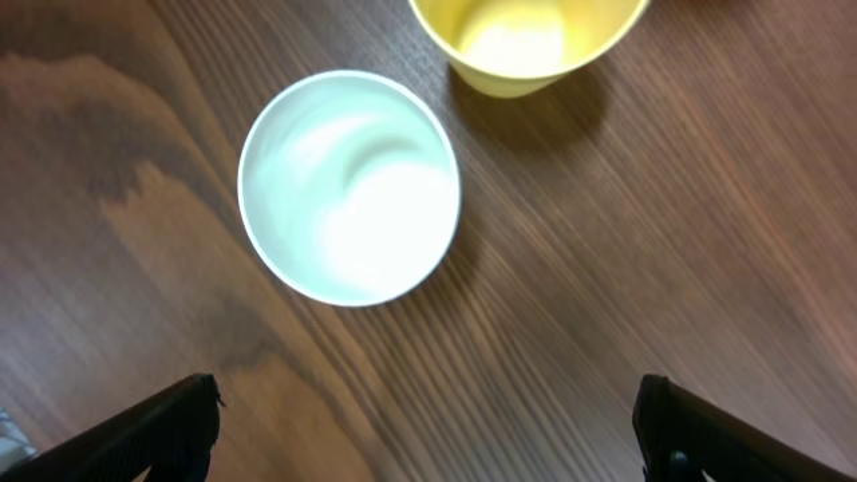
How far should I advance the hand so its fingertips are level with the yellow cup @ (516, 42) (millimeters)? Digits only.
164
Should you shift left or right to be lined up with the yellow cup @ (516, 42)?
right
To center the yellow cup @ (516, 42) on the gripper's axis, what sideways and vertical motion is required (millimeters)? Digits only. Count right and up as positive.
(42, 67)
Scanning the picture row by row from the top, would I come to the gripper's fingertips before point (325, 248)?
no
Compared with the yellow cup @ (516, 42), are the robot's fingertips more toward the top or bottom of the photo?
bottom
